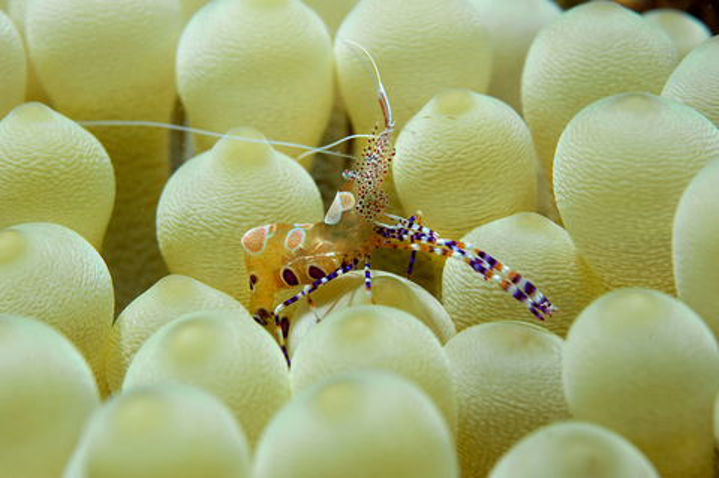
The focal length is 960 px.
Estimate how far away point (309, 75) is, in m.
0.094
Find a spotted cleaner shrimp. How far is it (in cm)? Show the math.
Location: (348, 234)
Edge pixels: (78, 122), (554, 306)
Apparent span = sqrt((554 - 78)^2 + (306 - 122)^2) = 510 px
True span ≈ 4.5 cm
Distance from the camera = focal length * true span / apparent span = 960 * 4.5 / 510 = 8.5 cm
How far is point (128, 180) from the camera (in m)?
0.102
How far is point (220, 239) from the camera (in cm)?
8.2
